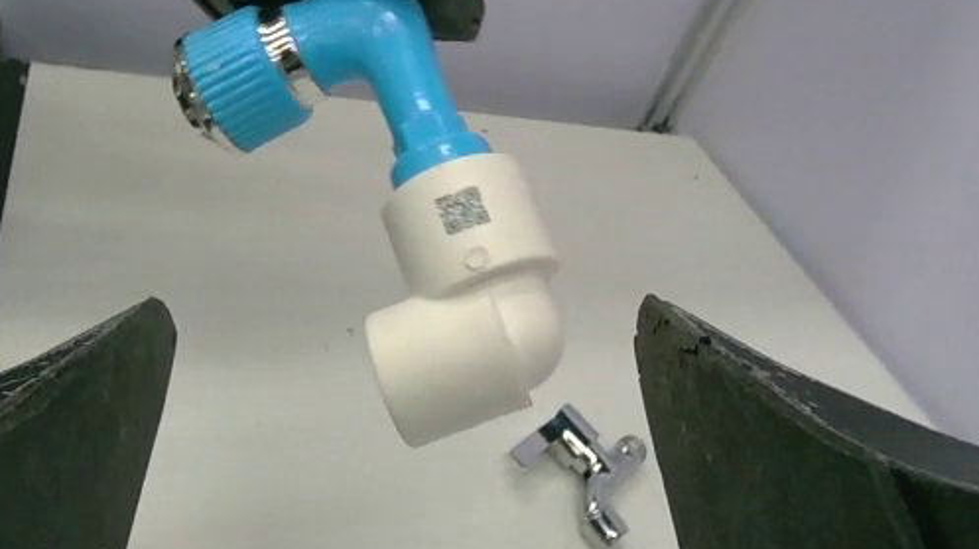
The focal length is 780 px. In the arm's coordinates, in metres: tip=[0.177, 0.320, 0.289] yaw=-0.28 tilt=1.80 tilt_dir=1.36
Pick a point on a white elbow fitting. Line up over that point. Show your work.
White elbow fitting: at (465, 300)
Going straight down, the gripper lands: below the image
Error right in the image ≈ 0.017 m
Error up in the image ≈ 0.023 m
Image right, in the arm's axes = (cos(yaw), sin(yaw)) = (cos(-0.28), sin(-0.28)) = (0.961, -0.276)
Image up, in the arm's axes = (-sin(yaw), cos(yaw)) = (0.276, 0.961)
Move = error right × image right + error up × image up = 0.017 × (0.961, -0.276) + 0.023 × (0.276, 0.961) = (0.023, 0.017) m
New position = tip + move = (0.177, 0.320) + (0.023, 0.017) = (0.200, 0.337) m
Length of the move = √(0.023² + 0.017²) = 0.029 m
Lined up already (within 0.02 m)? 0.029 ≥ 0.02, so no
